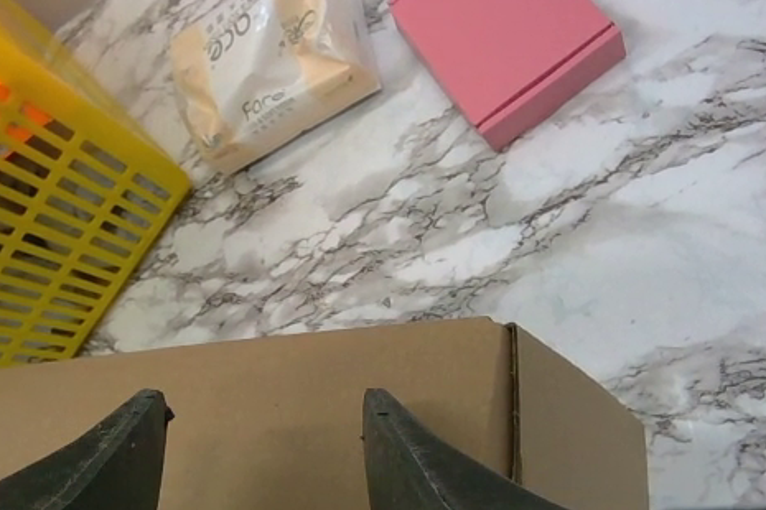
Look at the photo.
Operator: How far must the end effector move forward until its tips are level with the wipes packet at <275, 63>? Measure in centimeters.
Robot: 31.3 centimeters.
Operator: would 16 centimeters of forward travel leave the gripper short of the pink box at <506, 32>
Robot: Yes.
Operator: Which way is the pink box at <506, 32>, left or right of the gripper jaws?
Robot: Right.
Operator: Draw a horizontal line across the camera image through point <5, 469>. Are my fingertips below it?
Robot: No.
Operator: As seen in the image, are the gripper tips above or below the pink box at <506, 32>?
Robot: Below.
